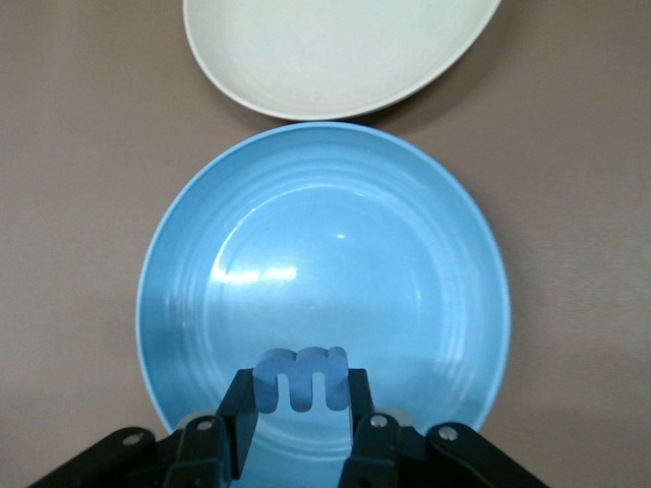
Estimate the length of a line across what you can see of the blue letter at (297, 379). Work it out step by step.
Physical size ~ 3.4 cm
Endpoints: (254, 381), (347, 378)
Size in pixels = sqrt((347 - 254)**2 + (381 - 378)**2) = 93 px
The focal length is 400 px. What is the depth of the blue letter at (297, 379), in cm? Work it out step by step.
Depth = focal length * physical size / size in pixels = 400 * 3.4 / 93 = 14.6 cm
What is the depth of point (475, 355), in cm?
18.8
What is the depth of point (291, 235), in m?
0.233
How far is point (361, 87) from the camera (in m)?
0.236
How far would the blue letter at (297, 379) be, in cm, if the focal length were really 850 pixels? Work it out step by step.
Depth = focal length * physical size / size in pixels = 850 * 3.4 / 93 = 31.1 cm
